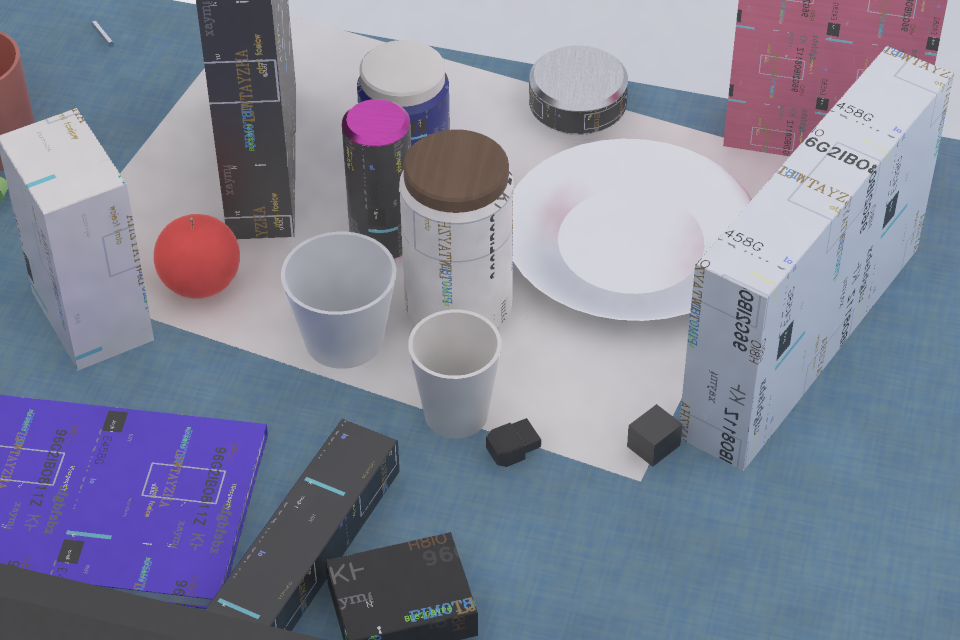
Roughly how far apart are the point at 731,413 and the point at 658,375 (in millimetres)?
112

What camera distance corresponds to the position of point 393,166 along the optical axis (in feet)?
5.39

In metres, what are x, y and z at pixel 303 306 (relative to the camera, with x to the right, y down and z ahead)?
(-0.132, -0.010, 1.582)

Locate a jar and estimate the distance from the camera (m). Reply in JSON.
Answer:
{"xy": [457, 226], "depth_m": 1.561}

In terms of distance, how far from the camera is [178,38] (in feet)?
6.27

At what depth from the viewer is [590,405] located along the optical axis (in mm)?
1614

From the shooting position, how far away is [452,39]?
2.91 meters

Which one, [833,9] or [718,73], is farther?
[718,73]

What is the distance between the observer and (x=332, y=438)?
1544 millimetres

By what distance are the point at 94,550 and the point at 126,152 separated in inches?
16.96

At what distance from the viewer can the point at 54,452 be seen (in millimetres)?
1569

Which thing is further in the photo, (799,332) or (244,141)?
(244,141)

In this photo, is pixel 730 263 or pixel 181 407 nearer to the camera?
pixel 730 263

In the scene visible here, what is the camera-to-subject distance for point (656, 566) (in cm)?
151.2

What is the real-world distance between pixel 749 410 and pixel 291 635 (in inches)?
19.95

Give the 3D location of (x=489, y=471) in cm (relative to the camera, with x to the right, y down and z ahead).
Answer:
(0.7, 11.2, 157.1)

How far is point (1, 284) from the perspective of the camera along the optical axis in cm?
170.4

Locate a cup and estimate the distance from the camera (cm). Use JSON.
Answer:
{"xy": [339, 287], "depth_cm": 166.3}

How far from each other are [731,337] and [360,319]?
28.6 centimetres
